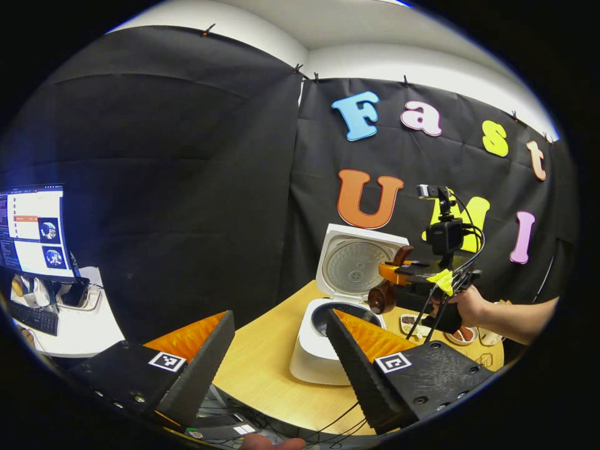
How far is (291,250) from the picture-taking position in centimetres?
101.8

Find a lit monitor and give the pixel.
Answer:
(30,228)

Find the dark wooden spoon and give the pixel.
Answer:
(383, 294)

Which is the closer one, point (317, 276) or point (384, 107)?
point (317, 276)

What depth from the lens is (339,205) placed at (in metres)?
0.940

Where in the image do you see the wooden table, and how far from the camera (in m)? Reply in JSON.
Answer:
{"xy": [264, 369], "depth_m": 0.342}

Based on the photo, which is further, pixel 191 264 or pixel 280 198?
pixel 280 198

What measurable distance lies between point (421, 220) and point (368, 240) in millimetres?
506

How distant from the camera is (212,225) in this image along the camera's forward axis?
67.7 cm

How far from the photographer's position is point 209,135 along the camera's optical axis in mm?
577

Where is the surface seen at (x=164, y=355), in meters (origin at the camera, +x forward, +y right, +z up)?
(0.058, -0.063, -0.071)

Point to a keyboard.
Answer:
(34, 319)

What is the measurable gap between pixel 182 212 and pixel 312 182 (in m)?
0.614

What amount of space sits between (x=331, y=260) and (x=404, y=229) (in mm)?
512

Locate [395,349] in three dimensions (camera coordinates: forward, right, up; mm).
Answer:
(80, 54, -77)

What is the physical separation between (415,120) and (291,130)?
2.105 feet

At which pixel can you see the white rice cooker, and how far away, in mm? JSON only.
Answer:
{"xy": [320, 350], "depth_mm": 290}

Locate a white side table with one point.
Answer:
(83, 328)

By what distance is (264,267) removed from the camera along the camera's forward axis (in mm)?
933

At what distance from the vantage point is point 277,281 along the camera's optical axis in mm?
1033

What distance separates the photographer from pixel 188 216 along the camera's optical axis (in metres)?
0.594

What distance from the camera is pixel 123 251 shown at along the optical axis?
1.379ft
